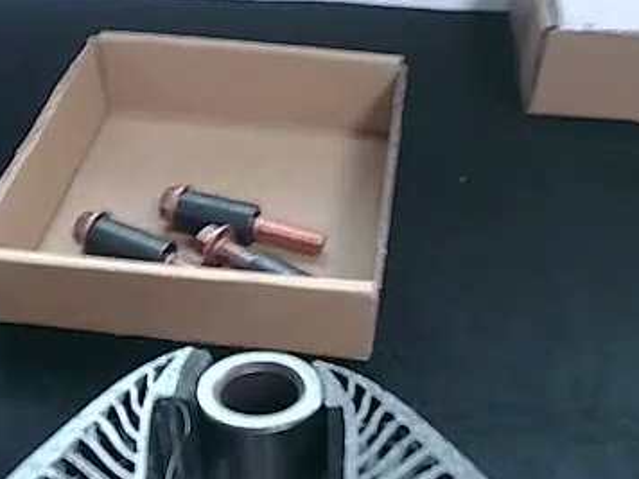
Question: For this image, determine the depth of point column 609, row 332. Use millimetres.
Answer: 341 millimetres

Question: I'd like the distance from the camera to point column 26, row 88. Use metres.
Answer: 0.461 metres

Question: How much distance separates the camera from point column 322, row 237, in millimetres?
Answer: 359 millimetres

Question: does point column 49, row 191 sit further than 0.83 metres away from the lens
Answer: No

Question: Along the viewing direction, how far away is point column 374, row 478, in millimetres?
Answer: 103 millimetres

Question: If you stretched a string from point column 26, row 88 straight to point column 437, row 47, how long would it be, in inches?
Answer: 9.5 inches

